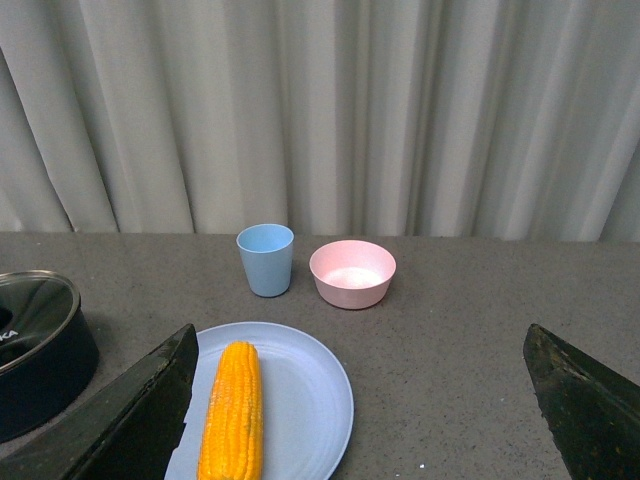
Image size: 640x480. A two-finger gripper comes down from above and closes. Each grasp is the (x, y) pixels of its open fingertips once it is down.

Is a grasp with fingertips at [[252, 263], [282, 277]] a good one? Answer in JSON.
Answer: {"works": false, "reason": "slips"}

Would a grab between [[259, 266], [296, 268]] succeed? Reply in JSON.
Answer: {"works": false, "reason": "finger_hits_object"}

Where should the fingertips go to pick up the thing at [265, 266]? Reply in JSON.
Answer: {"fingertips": [[234, 269], [299, 263]]}

